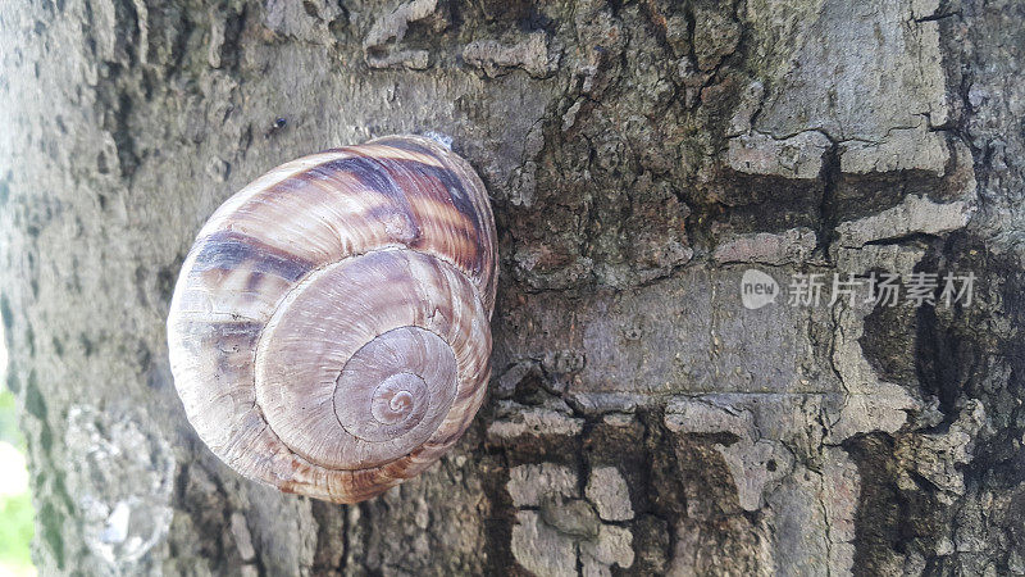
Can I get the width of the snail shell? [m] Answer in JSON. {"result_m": 0.033}
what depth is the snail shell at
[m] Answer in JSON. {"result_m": 0.073}
